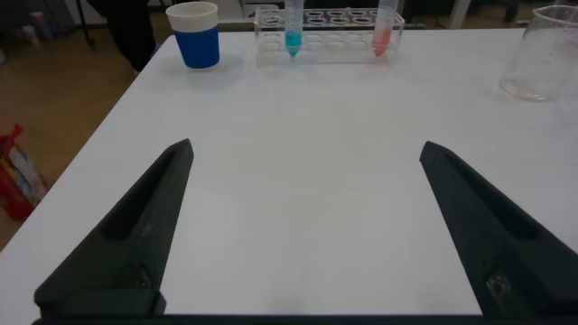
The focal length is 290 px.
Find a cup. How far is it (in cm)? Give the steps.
Location: (193, 19)
Opposite edges: (175, 36), (218, 34)
Span in the image = sqrt((218 - 175)**2 + (36 - 34)**2) = 43 px
Physical span ~ 6.4 cm
Distance from the camera = focal length * physical span / span in the image = 290 * 6.4 / 43 = 43.2 cm
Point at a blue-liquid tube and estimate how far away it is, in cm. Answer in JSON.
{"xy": [292, 23], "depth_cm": 45.6}
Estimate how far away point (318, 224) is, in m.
0.268
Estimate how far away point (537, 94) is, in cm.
40.0
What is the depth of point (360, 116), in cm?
39.0
